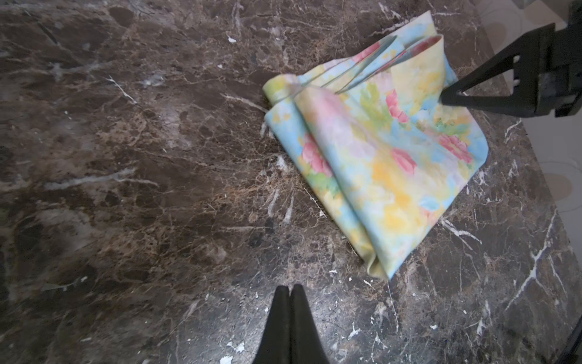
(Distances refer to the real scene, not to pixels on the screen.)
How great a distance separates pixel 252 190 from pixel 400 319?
193 mm

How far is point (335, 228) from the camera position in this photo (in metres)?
0.198

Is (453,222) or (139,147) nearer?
(139,147)

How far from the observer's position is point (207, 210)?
0.524ft

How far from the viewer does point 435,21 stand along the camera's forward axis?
1.143 ft

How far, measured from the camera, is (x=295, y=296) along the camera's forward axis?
8.4 centimetres

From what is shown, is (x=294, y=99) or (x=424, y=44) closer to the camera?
(x=294, y=99)

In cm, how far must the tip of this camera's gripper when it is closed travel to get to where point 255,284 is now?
7.7

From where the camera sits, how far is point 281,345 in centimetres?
6.3

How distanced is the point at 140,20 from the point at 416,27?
11.60 inches

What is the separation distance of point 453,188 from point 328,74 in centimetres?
18.0

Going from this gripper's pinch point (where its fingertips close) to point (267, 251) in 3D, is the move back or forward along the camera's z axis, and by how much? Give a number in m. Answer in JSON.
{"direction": "forward", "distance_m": 0.076}

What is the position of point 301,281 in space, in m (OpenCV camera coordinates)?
(0.011, 0.080, 0.176)

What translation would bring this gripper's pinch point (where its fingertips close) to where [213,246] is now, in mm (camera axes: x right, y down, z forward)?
(-57, -5, 62)

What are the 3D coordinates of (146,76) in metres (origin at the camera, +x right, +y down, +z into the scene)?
(-0.113, -0.078, 0.162)

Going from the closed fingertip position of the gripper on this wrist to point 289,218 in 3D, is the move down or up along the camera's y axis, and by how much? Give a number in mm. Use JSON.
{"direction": "up", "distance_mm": 20}

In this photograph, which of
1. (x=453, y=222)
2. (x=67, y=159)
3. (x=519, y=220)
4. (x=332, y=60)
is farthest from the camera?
(x=519, y=220)

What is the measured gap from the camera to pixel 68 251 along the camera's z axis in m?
0.126

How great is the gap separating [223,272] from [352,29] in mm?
302

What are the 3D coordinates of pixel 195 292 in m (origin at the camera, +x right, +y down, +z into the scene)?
(-0.067, 0.074, 0.146)

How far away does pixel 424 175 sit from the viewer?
0.686 feet

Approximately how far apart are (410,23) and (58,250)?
0.384 metres

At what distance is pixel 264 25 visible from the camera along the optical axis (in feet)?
0.703

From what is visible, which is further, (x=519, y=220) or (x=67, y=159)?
(x=519, y=220)

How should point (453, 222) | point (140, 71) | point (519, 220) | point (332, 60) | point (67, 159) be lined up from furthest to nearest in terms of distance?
point (519, 220) > point (453, 222) > point (332, 60) > point (140, 71) > point (67, 159)

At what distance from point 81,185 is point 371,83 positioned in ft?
0.846

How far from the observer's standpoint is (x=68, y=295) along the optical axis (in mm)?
122
